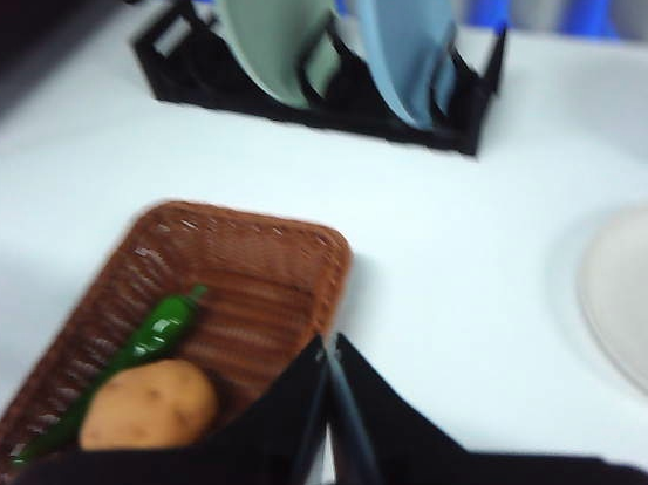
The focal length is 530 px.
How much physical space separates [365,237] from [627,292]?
0.725ft

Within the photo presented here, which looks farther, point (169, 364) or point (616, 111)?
point (616, 111)

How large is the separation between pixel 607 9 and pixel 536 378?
1.551 ft

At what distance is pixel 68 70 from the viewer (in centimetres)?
73.4

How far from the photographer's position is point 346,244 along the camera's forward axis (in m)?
0.409

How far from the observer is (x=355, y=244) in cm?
49.1

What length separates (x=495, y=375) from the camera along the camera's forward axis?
1.300 ft

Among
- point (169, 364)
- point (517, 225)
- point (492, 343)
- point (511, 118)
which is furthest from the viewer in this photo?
point (511, 118)

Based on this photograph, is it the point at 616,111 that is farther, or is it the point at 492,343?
the point at 616,111

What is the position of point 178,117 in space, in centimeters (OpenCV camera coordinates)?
(-17.5, -15.1, 64.2)

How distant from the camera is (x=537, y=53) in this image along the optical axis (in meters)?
0.638

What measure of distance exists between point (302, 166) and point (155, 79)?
0.227 m

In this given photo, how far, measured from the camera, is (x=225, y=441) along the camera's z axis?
3.20 inches

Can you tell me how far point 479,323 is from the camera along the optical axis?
0.425 meters

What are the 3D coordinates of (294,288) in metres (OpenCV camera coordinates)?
(-0.025, 0.040, 0.450)

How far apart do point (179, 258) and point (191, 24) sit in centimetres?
31.9

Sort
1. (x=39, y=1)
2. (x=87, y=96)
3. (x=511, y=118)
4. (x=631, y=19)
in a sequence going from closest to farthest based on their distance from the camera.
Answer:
(x=511, y=118) < (x=631, y=19) < (x=87, y=96) < (x=39, y=1)

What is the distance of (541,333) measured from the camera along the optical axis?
413mm

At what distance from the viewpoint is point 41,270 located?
512 mm

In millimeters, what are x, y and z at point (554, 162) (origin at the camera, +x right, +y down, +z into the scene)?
(229, -80, 525)

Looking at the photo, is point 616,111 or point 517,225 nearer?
point 517,225

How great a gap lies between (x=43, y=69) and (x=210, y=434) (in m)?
0.607

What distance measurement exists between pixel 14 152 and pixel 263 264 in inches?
15.11
